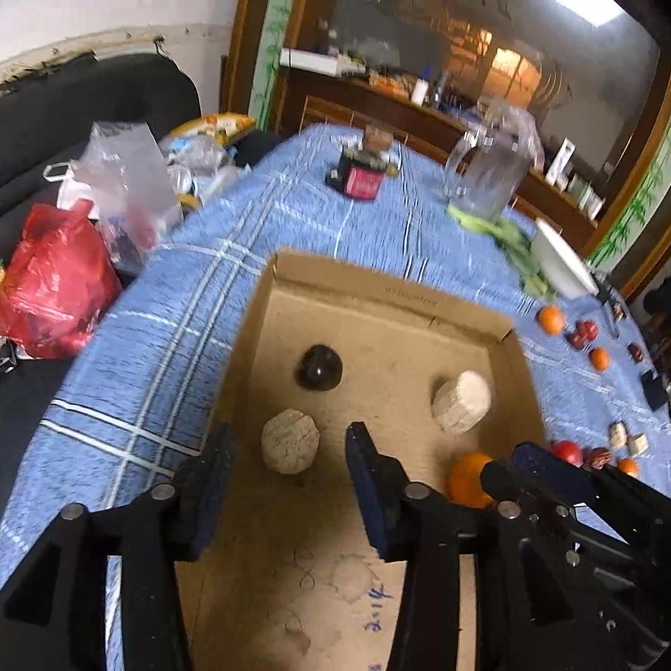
Q: Which horizontal direction in the frame leads the pale rough chunk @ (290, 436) to the white bowl @ (548, 250)?
A: right
Q: In this photo, which way must the white bowl @ (548, 250) travel vertically to reach the pale rough chunk: up or down?
A: down
Q: If the fingers spread to 4.1 centimeters, is the pale rough chunk too wide for them? Return a boolean.
A: False
Q: Which is it for the white bowl @ (548, 250) to reach the pale rough chunk: farther from the camera, or closer to it?
A: closer
